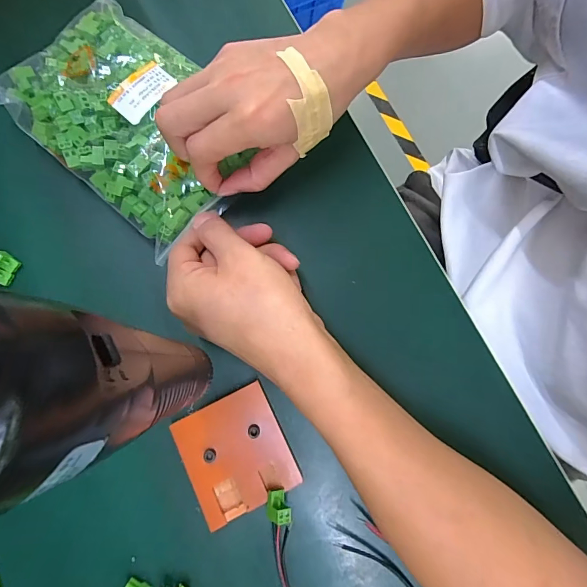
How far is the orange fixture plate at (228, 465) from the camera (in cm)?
28.5
